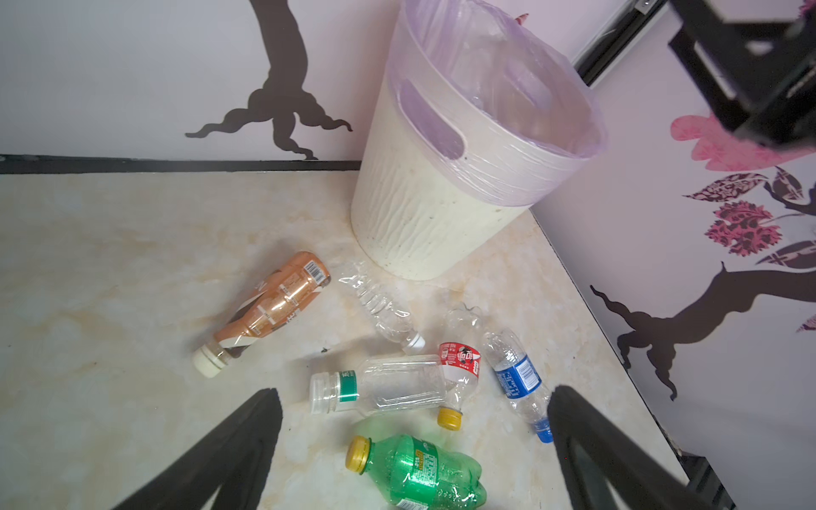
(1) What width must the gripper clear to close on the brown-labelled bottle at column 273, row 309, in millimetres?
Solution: 47 millimetres.
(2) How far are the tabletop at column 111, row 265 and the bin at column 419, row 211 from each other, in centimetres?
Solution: 36.4 centimetres.
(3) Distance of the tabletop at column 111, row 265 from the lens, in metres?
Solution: 0.330 metres.
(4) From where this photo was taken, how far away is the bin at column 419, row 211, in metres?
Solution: 0.343 metres.
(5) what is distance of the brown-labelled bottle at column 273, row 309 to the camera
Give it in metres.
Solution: 0.331 metres.
